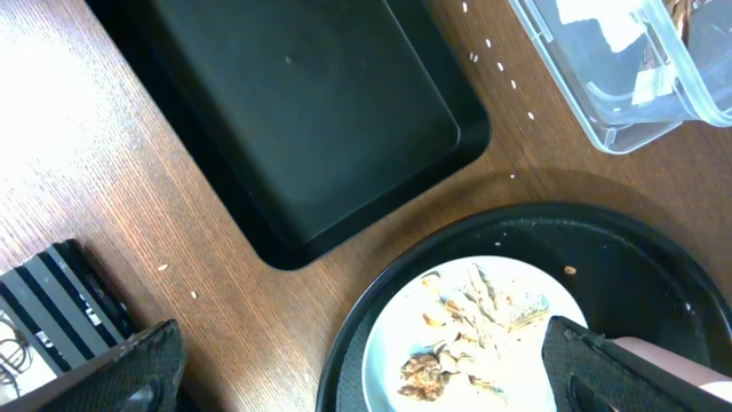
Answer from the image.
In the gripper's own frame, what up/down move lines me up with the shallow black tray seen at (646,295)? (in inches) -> It's 5.3 inches down.
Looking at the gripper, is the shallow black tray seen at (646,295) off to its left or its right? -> The answer is right.
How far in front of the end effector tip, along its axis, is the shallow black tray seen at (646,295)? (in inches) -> That'd be 7.1 inches.
